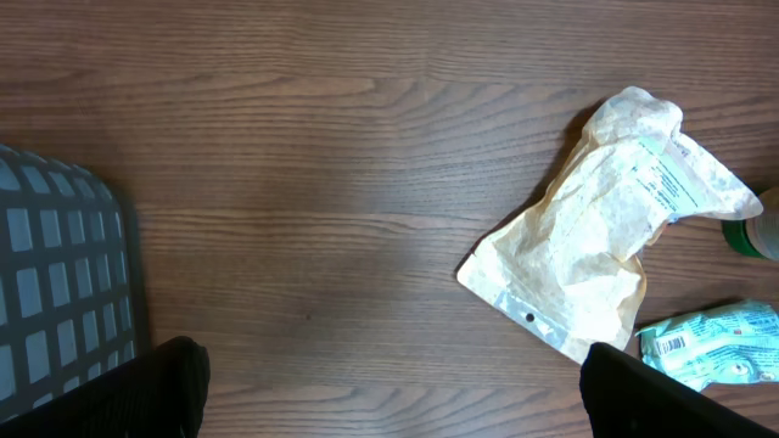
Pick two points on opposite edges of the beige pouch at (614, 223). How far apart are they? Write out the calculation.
True size ≈ 21.0 cm
Opposite edges: (516, 322), (696, 143)
Size in pixels = √((696 - 516)² + (322 - 143)²) = 254 px
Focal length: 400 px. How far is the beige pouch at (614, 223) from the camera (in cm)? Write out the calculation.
Depth = focal length × true size / size in pixels = 400 × 21.0 / 254 = 33.1 cm
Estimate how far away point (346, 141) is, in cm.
36.1
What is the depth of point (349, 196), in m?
0.362
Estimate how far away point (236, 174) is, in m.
0.359
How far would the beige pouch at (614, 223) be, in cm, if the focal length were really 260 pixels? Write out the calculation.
Depth = focal length × true size / size in pixels = 260 × 21.0 / 254 = 21.5 cm
